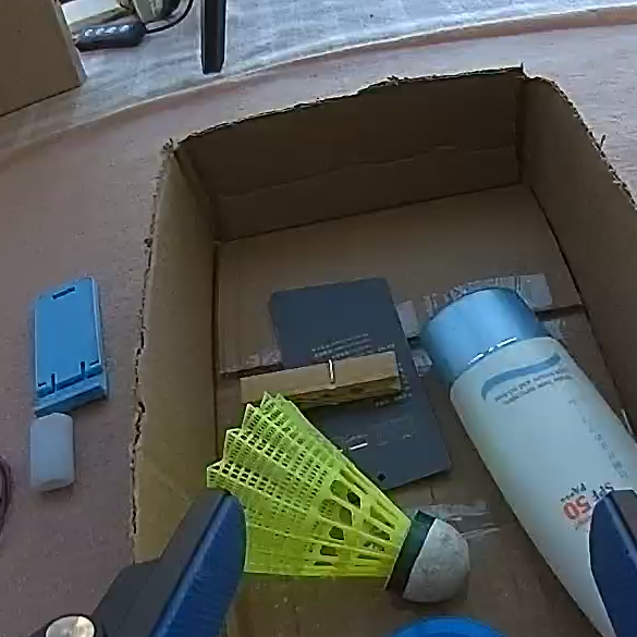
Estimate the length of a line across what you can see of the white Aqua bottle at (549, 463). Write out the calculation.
Physical size ≈ 4.5 cm
Edges: (503, 495), (617, 418)
Size in the image = √((617 - 503)² + (495 - 418)²) = 138 px
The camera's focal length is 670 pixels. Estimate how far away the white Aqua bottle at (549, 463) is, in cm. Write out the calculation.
Distance from the camera = focal length · physical size / size in the image = 670 · 4.5 / 138 = 21.8 cm
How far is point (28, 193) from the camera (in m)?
0.373
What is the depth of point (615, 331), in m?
0.246
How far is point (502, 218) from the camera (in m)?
0.306
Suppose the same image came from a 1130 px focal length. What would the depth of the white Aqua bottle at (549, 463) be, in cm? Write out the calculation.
Distance from the camera = focal length · physical size / size in the image = 1130 · 4.5 / 138 = 36.8 cm
